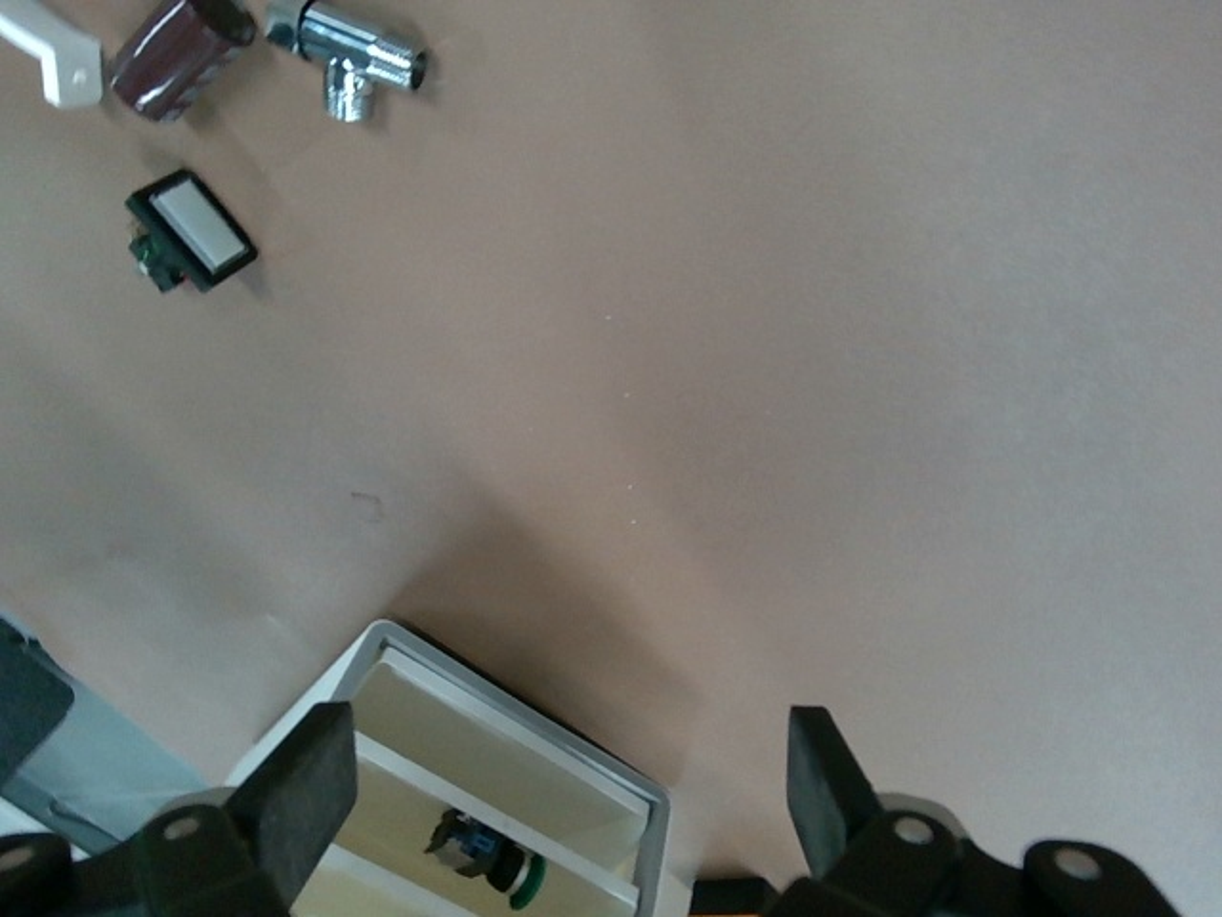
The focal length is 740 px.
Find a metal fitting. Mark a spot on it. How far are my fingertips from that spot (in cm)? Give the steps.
Where the fingertips would meet: pixel (570, 746), depth ≈ 16.4 cm
Metal fitting: pixel (363, 56), depth ≈ 28.1 cm
Ahead = object depth − fingertip depth = 28.1 − 16.4 = 11.7 cm
Right of the fingertips ≈ -8.7 cm
Down from the fingertips ≈ -21.9 cm
Straight-line distance = √(ahead² + right² + down²) = √(11.7² + (-8.7)² + (-21.9)²) = 26.3 cm
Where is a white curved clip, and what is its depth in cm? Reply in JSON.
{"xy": [69, 52], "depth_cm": 31.5}
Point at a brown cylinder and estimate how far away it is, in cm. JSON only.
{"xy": [188, 39], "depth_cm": 28.8}
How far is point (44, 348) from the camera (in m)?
0.456
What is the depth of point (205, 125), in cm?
33.6
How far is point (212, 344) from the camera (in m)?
0.418
